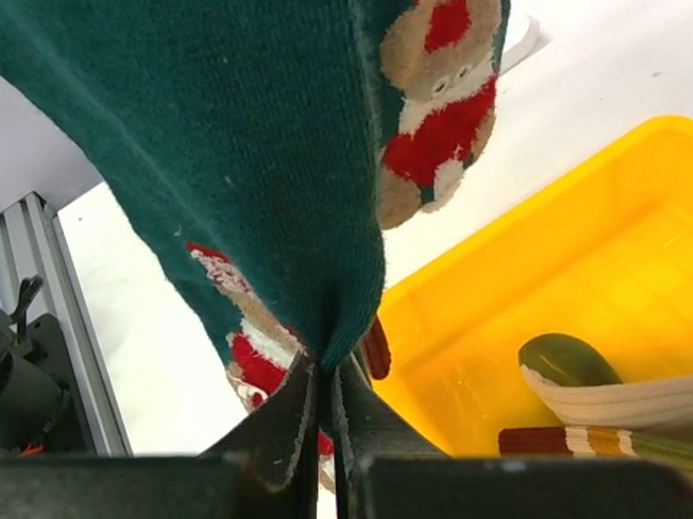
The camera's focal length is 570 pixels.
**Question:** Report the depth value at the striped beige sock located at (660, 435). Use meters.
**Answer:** Around 0.260 m

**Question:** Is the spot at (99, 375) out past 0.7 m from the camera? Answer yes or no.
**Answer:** No

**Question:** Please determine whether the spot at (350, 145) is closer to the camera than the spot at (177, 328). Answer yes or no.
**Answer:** Yes

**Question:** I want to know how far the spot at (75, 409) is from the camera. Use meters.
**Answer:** Around 0.425 m

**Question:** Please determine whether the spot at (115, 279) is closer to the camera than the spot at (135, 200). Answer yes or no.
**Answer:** No

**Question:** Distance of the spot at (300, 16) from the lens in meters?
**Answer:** Around 0.080 m

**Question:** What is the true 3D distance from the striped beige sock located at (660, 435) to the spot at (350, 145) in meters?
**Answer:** Around 0.242 m

